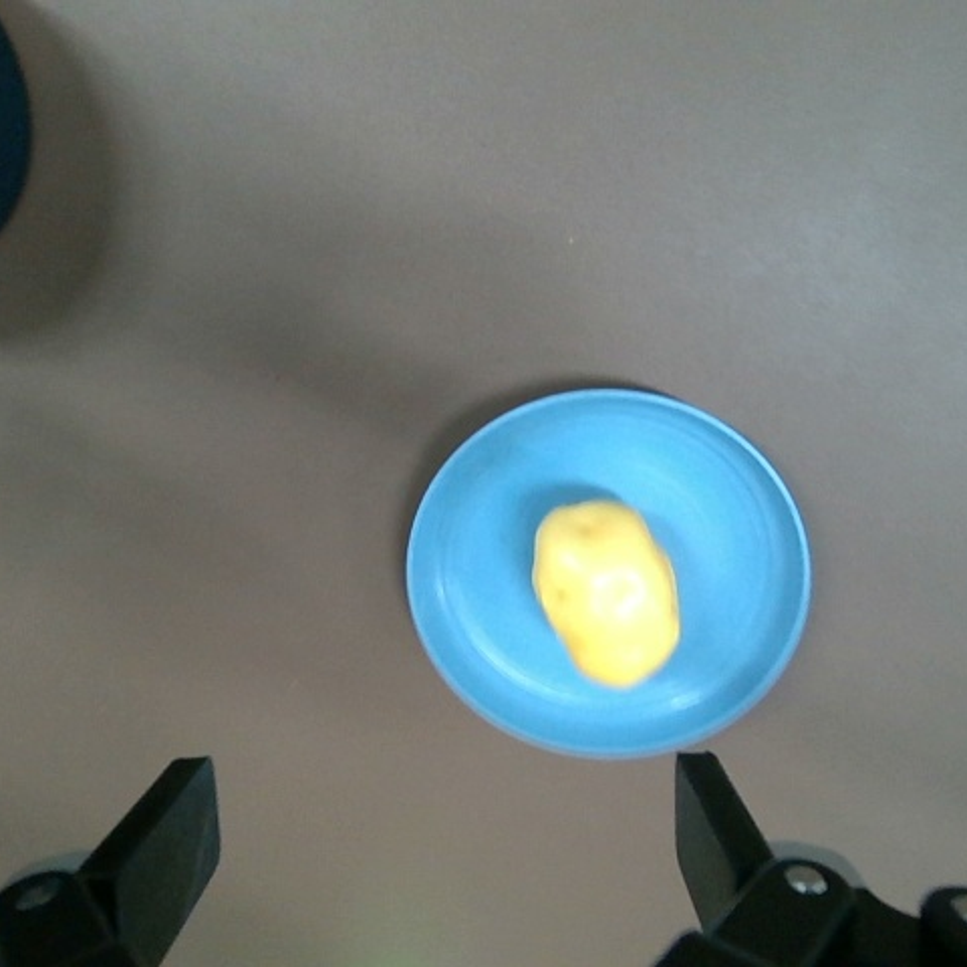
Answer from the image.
Question: Suppose the picture were reflected as in a mirror. Where would the gripper sit relative to the potato, left or right?
Answer: right

Question: A gripper heading camera-left to come level with the potato halts here. Which error is this, overshot or stopped short?
Answer: overshot

